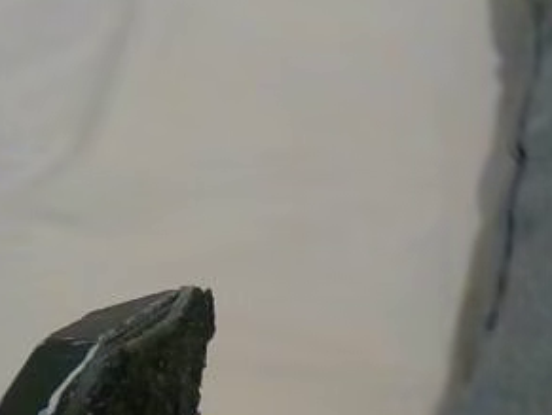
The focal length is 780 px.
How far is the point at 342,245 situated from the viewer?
0.31 meters

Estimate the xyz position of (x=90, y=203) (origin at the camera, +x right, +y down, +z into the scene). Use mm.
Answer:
(-76, -1, 334)

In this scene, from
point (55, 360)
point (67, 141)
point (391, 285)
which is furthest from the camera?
point (67, 141)

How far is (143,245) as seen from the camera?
12.43 inches

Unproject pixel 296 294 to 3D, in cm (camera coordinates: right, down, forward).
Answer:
(0.8, 3.3, 29.2)

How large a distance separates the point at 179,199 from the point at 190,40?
11.3 centimetres

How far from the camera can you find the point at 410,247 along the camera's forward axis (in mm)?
303

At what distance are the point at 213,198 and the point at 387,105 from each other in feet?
0.31

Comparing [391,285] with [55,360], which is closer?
[55,360]

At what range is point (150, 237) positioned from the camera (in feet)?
1.04

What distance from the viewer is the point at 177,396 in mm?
98

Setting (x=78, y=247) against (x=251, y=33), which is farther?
(x=251, y=33)

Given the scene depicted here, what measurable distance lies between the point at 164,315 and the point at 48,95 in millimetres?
309

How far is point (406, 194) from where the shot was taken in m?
0.32

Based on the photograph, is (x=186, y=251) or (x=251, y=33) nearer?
(x=186, y=251)

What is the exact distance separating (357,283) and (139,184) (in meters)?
0.11

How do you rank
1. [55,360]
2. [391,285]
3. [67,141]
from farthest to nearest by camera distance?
[67,141], [391,285], [55,360]

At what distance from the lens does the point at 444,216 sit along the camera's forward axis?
31.2cm

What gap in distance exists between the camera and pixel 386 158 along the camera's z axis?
0.34 meters

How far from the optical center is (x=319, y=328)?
0.28 meters

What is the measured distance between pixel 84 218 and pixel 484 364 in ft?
0.58

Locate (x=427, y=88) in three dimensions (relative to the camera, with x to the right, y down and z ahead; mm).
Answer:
(72, -57, 368)

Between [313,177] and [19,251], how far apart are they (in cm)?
12.1
